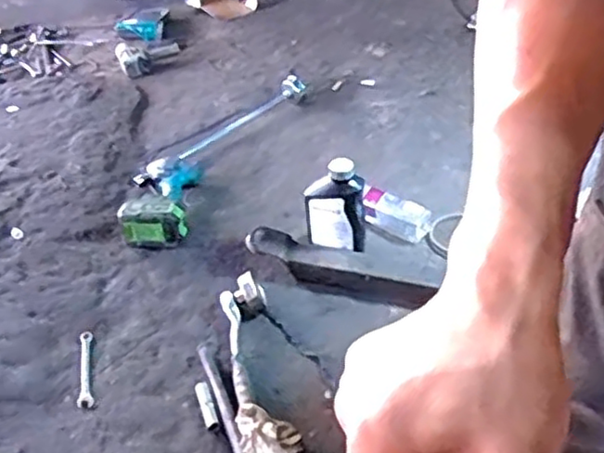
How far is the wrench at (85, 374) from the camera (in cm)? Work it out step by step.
Edge pixels: (85, 331), (85, 409)
Real size across the view ≈ 13.5 cm
Size in pixels = 409 − 331 = 78 px
Focal length ≈ 680 px
Depth = focal length × real size ÷ size in pixels = 680 × 13.5 ÷ 78 = 117.7 cm
